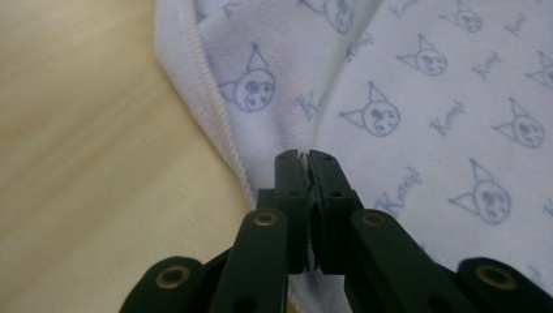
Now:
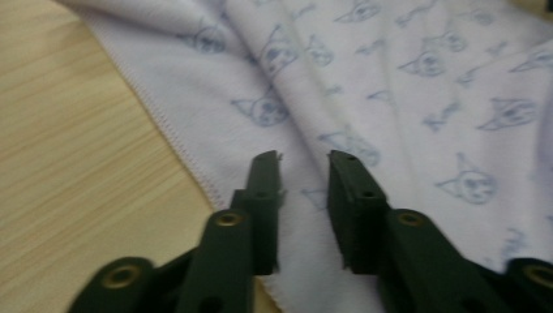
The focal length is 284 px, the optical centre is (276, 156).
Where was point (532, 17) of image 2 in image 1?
out of view
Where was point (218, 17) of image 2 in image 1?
out of view
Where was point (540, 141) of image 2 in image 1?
out of view
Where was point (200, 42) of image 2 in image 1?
out of view
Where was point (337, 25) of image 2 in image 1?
out of view
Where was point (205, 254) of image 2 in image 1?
on the gripper
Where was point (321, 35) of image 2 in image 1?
out of view
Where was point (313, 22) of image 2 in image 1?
out of view
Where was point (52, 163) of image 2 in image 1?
out of view
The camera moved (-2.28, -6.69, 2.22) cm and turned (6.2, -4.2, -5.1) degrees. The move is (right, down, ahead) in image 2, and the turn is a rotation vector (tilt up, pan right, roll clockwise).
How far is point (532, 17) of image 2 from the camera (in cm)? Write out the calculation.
Same point in image 1: out of view, so can't triangulate
Depth by eye ≈ 23.8 cm
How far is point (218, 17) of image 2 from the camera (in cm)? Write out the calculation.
Same point in image 1: out of view, so can't triangulate
Depth by eye ≈ 16.3 cm
